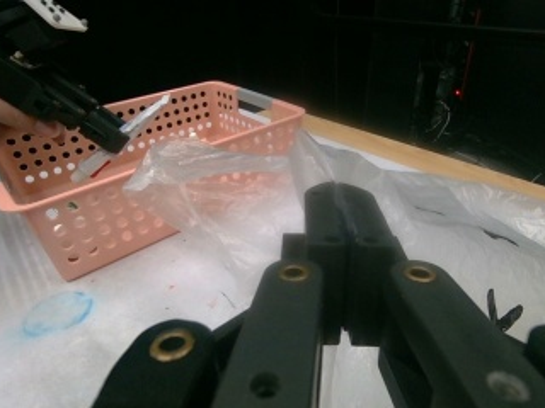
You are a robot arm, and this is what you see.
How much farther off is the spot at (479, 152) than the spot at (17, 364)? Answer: ~150.8 centimeters
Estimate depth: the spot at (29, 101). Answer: ~32.9 centimeters
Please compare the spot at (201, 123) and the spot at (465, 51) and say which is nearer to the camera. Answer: the spot at (201, 123)
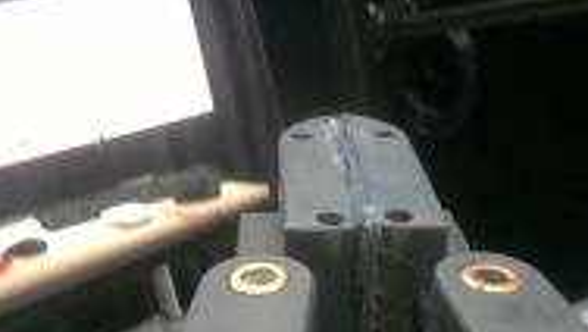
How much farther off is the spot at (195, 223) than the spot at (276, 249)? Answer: ~124.2 centimeters
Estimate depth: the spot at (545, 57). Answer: ~127.0 centimeters
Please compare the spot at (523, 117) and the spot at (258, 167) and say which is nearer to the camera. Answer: the spot at (523, 117)
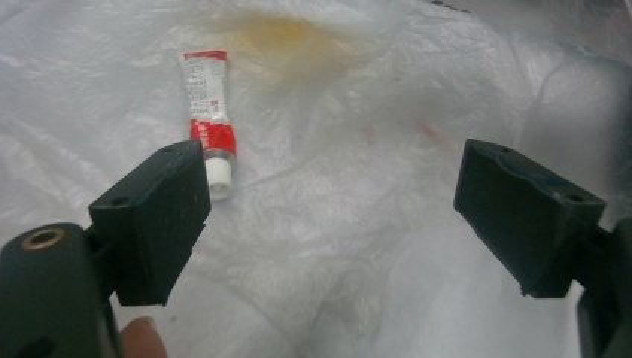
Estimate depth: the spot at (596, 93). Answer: ~23.4 centimeters
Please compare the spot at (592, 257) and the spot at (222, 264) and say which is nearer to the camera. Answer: the spot at (592, 257)
